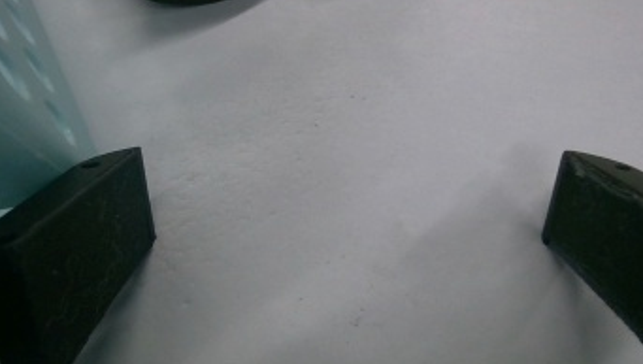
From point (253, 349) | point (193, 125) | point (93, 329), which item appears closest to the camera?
point (93, 329)

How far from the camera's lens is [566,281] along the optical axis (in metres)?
0.094

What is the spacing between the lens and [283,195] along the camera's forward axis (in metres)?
0.101

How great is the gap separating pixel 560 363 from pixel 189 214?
0.294 ft

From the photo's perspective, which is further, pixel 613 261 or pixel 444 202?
pixel 444 202

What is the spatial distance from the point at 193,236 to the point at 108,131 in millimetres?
39

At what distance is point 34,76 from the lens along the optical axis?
0.262ft

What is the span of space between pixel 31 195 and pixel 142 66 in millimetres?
60

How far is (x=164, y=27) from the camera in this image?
0.398 feet

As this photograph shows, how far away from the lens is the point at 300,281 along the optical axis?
9.3 centimetres

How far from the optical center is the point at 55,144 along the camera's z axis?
0.068m

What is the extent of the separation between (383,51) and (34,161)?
0.298 ft

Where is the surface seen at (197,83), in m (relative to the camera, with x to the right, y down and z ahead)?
(-0.035, -0.027, 0.114)

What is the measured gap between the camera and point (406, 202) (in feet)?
0.331

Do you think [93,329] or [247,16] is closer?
[93,329]

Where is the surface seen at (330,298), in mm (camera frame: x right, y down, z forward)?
(2, 26, 92)

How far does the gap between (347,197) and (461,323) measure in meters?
0.038

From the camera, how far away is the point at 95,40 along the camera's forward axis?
0.391ft

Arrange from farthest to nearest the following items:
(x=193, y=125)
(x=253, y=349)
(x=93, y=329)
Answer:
1. (x=193, y=125)
2. (x=253, y=349)
3. (x=93, y=329)

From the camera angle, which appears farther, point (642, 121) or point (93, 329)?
point (642, 121)

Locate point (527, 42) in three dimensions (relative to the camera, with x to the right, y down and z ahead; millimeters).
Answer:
(62, -42, 121)

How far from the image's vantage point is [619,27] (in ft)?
0.409

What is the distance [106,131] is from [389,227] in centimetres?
7.8
